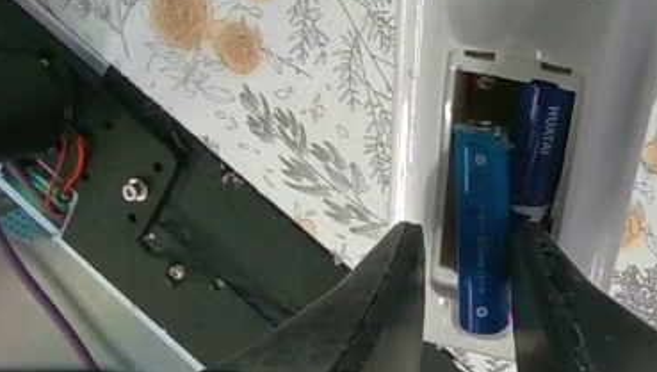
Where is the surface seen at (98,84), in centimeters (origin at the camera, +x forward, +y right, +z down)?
(47.4, -13.0, -6.0)

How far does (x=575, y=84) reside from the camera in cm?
12.8

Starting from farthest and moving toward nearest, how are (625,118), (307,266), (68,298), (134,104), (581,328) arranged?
(68,298)
(134,104)
(307,266)
(625,118)
(581,328)

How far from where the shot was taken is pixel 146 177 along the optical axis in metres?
0.47

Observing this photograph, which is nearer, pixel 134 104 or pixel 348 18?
pixel 348 18

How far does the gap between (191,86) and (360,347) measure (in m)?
0.38

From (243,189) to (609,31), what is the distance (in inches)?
13.43

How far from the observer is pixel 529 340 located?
0.11 meters

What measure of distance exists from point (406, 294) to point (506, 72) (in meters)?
0.04

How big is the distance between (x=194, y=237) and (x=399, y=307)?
0.37 metres

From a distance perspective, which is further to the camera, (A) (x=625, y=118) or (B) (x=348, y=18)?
(B) (x=348, y=18)

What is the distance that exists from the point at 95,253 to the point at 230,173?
0.390 feet

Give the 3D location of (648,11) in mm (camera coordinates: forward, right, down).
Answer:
(119, 53, -29)

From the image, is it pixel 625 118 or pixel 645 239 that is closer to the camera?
pixel 625 118

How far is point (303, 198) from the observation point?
430 mm

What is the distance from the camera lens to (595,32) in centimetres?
12.1

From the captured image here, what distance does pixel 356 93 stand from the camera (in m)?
0.40

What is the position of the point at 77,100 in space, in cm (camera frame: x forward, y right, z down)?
(47.9, -14.3, -5.1)

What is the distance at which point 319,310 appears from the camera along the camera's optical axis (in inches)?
3.98

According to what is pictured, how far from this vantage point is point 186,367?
50.7cm

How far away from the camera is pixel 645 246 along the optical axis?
342 millimetres

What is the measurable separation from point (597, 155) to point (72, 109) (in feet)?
1.31

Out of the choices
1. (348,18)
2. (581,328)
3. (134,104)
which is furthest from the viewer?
(134,104)
